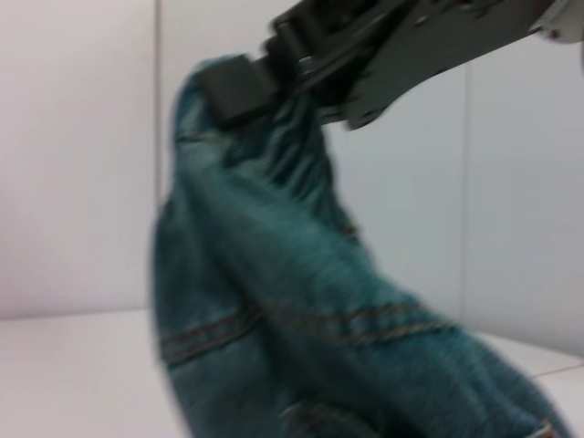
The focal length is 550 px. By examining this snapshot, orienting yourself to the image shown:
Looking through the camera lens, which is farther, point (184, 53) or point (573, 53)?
point (184, 53)

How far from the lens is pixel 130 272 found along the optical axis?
3.116 feet

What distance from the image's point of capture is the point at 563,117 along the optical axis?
31.97 inches

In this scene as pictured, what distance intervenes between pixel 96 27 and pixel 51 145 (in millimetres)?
208

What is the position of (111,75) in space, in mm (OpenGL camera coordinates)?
(-288, 243, -927)

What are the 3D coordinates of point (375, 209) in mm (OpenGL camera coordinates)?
(178, 25, -1102)

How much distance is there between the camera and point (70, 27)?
2.913 ft

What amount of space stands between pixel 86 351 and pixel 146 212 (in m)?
0.33

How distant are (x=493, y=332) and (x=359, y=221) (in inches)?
13.73

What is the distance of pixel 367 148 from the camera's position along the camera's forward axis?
1.11 m

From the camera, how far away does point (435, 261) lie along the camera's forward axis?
0.99m

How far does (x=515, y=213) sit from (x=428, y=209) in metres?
0.17

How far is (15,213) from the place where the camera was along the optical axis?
33.37 inches

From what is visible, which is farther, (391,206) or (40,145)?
(391,206)

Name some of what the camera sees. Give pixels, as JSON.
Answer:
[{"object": "hanging shorts", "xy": [275, 302]}]

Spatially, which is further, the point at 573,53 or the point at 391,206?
the point at 391,206

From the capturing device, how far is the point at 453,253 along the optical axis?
962mm

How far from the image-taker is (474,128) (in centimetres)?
93.6
